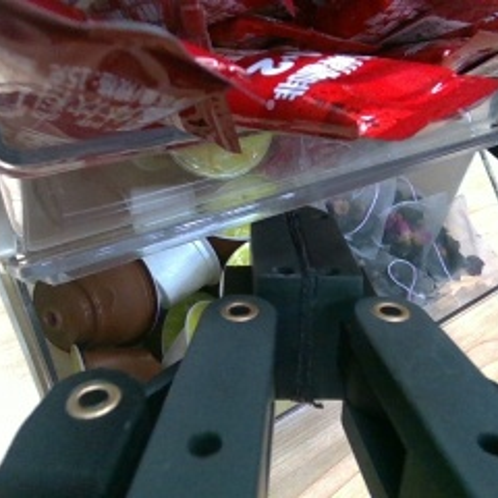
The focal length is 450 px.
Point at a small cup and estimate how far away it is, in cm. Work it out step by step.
Position in the image: (183, 266)
Edges: (155, 283), (217, 258)
Size in pixels = √((217 - 155)² + (283 - 258)²) = 67 px
Actual size ≈ 2.9 cm
Depth = focal length × actual size / size in pixels = 450 × 2.9 / 67 = 19.5 cm
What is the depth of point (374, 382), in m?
0.07
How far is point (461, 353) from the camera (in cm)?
6.7
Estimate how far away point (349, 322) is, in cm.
7.9
